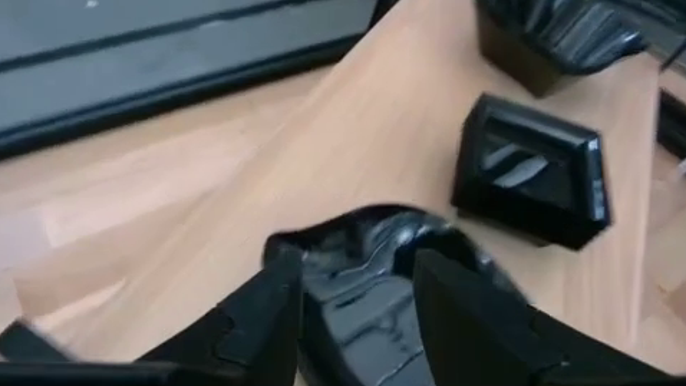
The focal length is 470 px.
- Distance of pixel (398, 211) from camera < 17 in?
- yes
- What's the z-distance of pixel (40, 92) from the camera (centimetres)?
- 156.9 cm
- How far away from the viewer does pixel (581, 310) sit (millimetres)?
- 222 mm
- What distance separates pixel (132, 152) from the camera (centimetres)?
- 38.8 cm
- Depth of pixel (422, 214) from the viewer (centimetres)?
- 19.8 cm
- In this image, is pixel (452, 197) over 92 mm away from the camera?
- yes
